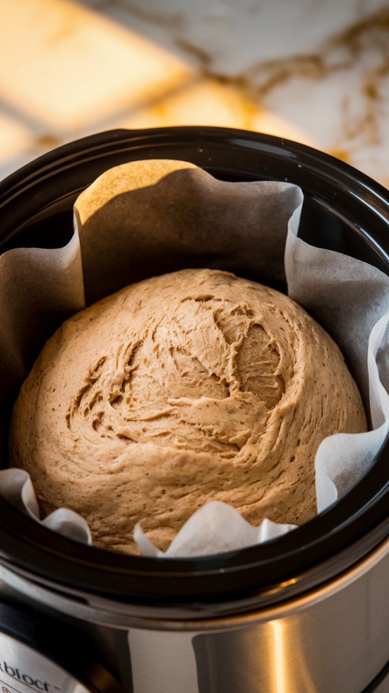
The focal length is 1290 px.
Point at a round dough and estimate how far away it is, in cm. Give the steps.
Position in the image: (182, 408)
Opposite edges: (10, 444), (349, 372)
Span in pixels = √((349 − 10)² + (444 − 372)²) = 347 px
True span ≈ 19.5 cm
Distance from the camera = focal length × true span ÷ span in pixels = 1290 × 19.5 ÷ 347 = 72.5 cm
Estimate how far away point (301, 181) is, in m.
0.753
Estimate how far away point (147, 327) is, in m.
0.753
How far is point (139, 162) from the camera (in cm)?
77.0
